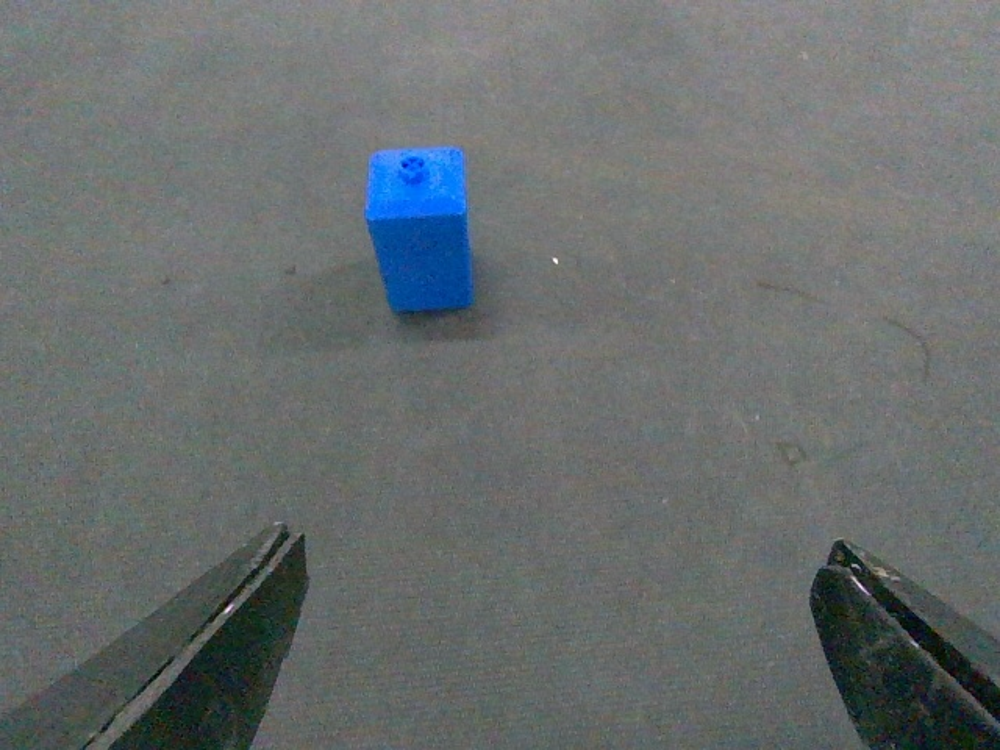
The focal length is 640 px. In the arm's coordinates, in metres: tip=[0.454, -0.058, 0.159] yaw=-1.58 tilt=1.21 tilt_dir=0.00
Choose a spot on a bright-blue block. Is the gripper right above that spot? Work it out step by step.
Bright-blue block: pixel (414, 211)
Where the gripper would land: (554, 735)
Offset right in the image ≈ -0.054 m
Offset up in the image ≈ 0.204 m
Image right, in the arm's axes = (cos(yaw), sin(yaw)) = (cos(-1.58), sin(-1.58)) = (-0.009, -1.000)
Image up, in the arm's axes = (-sin(yaw), cos(yaw)) = (1.000, -0.009)
Move = offset right * image right + offset up * image up = -0.054 * (-0.009, -1.000) + 0.204 * (1.000, -0.009) = (0.204, 0.052) m
New position = tip + move = (0.454, -0.058) + (0.204, 0.052) = (0.658, -0.006) m
Distance to move = sqrt(0.204^2 + 0.052^2) = 0.211 m
Lined up (within 0.02 m)? 0.211 >= 0.02, so no
